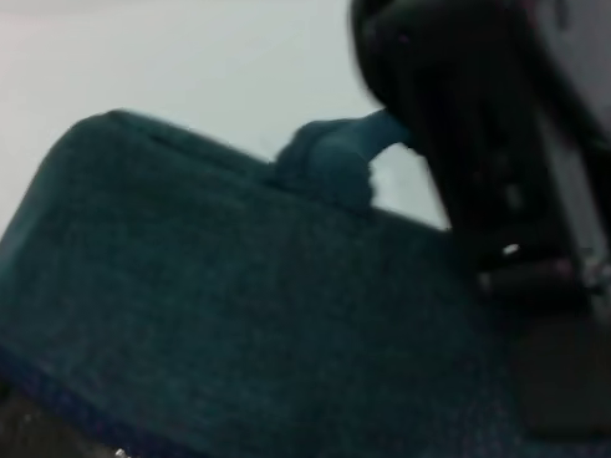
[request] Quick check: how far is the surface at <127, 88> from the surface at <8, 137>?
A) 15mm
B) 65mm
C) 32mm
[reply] B
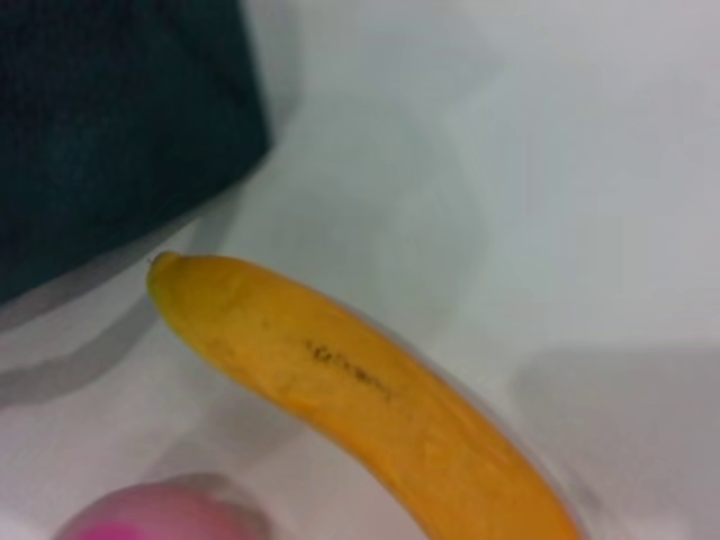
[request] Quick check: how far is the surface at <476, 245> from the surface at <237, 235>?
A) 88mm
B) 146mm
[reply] A
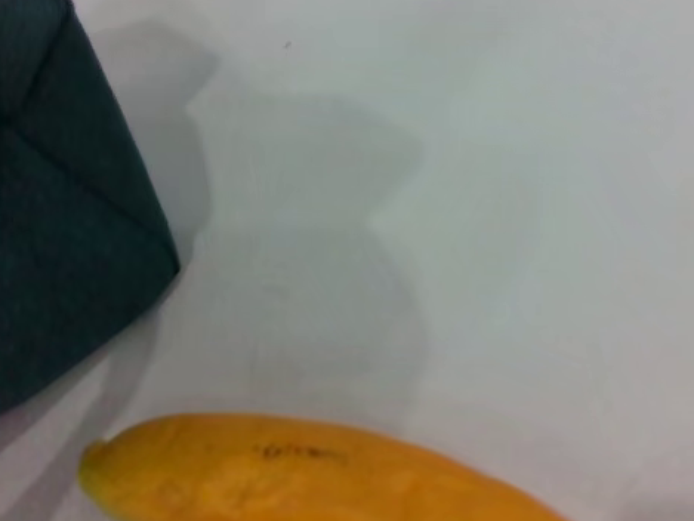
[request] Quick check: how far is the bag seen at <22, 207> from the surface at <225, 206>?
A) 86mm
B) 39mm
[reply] A
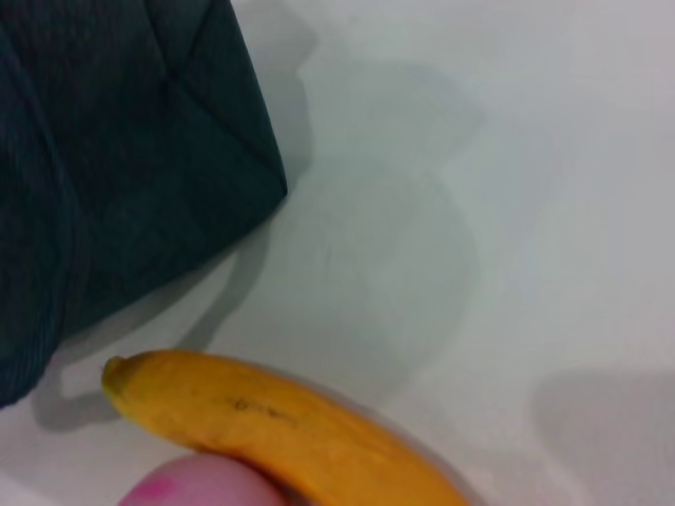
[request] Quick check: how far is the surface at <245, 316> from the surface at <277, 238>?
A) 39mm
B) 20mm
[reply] A
